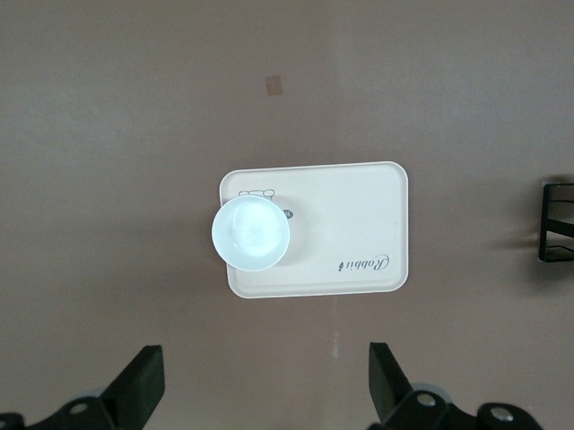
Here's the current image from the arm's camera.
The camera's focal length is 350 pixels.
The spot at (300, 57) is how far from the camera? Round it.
54 cm
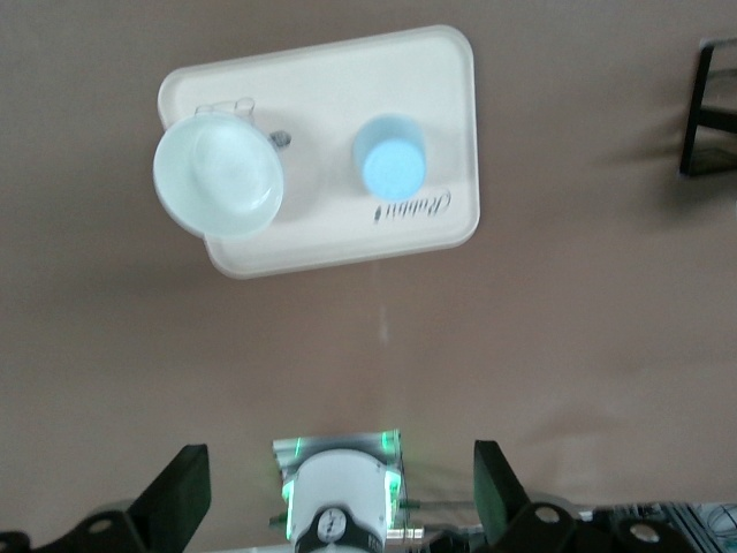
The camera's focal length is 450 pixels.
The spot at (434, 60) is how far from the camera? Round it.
43 cm
